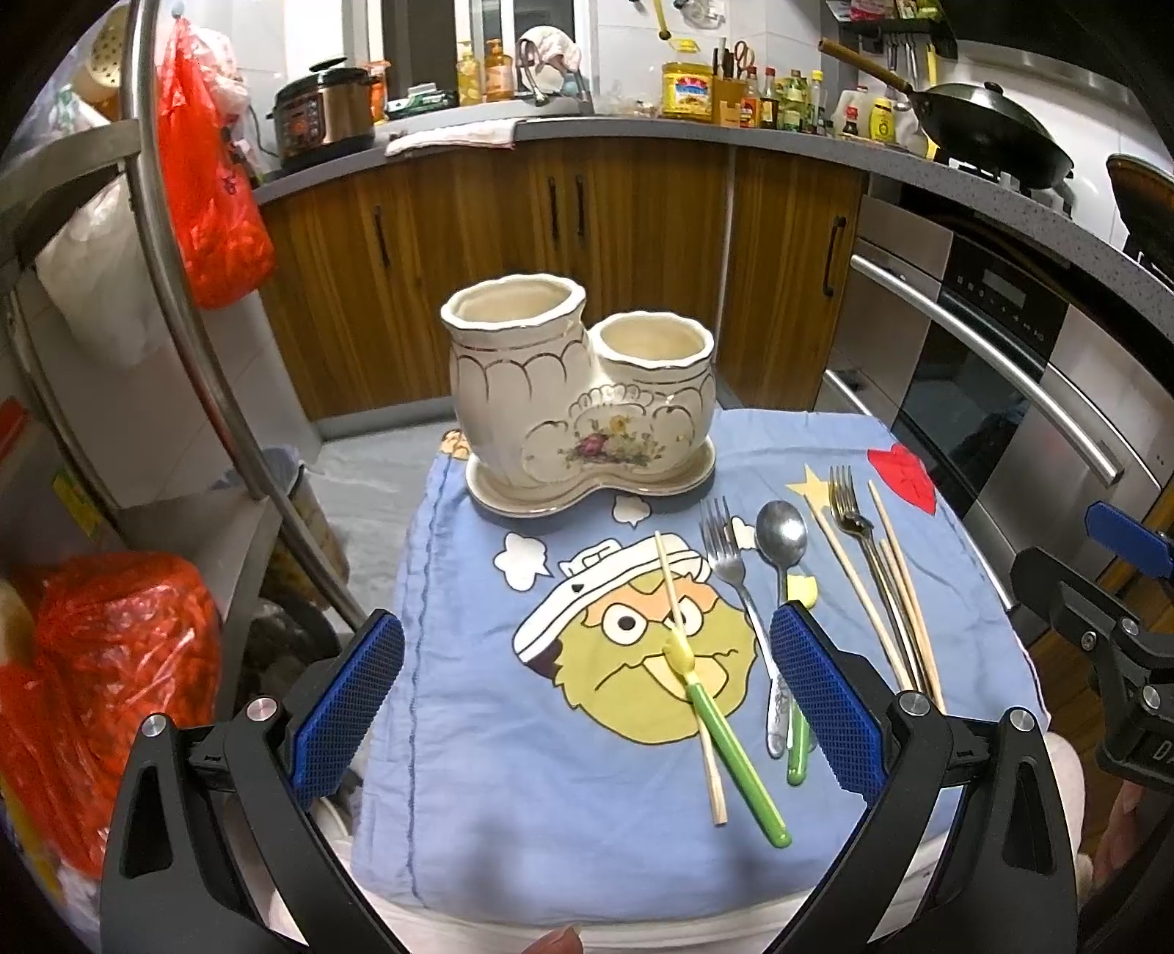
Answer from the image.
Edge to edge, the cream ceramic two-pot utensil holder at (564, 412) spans 0.159 m.
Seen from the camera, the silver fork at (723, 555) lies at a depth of 0.300 m.
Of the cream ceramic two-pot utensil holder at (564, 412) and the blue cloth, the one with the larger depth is the cream ceramic two-pot utensil holder.
